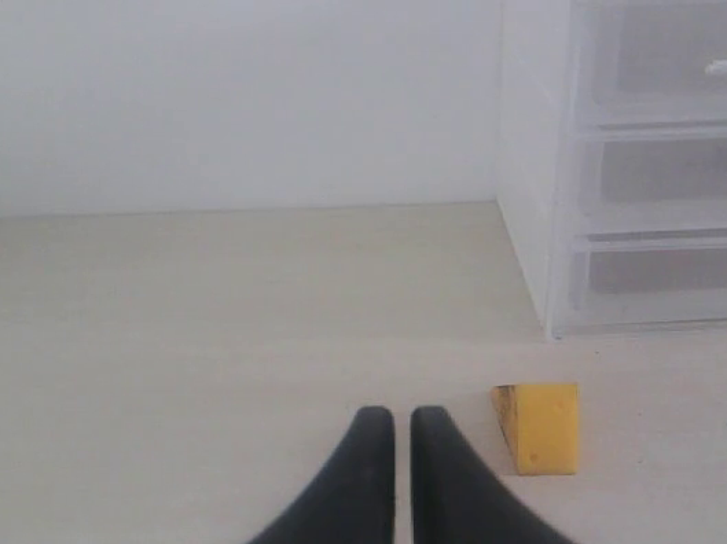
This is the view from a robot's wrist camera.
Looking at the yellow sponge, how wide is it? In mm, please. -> About 43 mm.
